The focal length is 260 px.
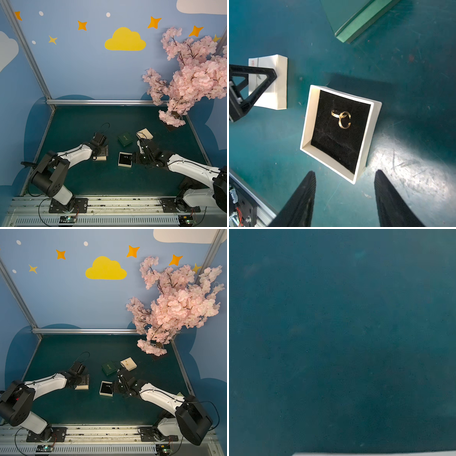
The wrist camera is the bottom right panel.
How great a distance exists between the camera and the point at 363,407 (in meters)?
0.112

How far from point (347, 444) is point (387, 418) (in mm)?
20

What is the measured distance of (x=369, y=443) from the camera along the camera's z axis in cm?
10.9

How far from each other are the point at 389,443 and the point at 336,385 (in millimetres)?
33

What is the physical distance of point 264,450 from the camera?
11.5 centimetres

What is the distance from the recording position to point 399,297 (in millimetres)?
117

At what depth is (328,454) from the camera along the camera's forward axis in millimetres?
110

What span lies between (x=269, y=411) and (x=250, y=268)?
5.7cm

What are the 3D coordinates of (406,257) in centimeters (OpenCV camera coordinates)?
(2.9, -3.4, 11.9)

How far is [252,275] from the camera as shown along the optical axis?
0.127 meters

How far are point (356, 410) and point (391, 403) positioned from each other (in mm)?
15

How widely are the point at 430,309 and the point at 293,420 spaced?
0.245ft

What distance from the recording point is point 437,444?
0.342ft

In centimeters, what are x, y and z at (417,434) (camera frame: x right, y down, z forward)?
(3.2, 3.8, 10.6)

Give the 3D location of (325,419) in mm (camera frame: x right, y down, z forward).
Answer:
(-7, 32, 113)

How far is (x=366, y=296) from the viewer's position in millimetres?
119

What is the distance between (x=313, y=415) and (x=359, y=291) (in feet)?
0.177

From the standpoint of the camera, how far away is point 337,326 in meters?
0.119
